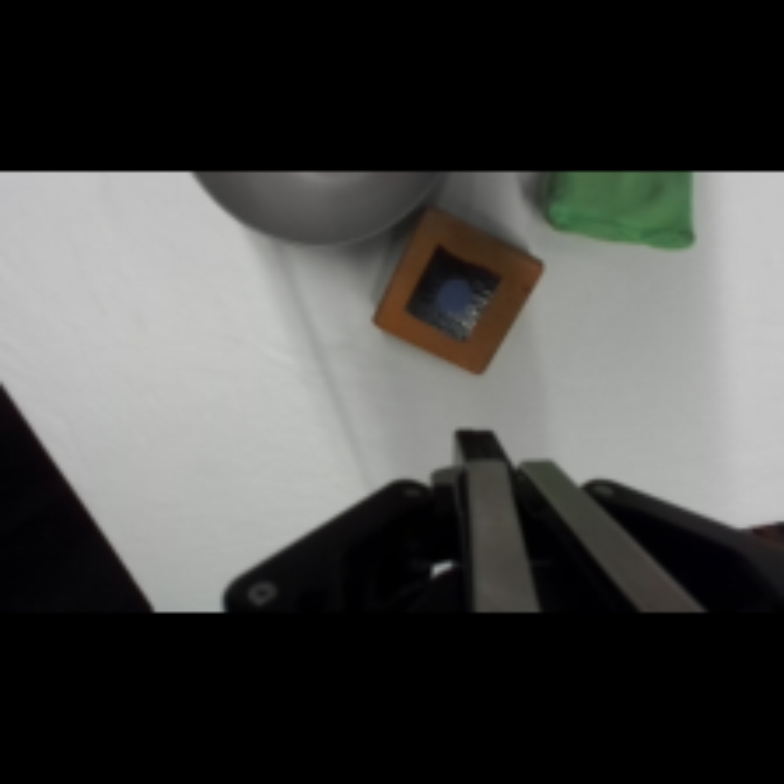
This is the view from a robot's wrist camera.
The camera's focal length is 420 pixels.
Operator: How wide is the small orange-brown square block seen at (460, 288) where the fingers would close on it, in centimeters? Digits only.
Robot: 8.8
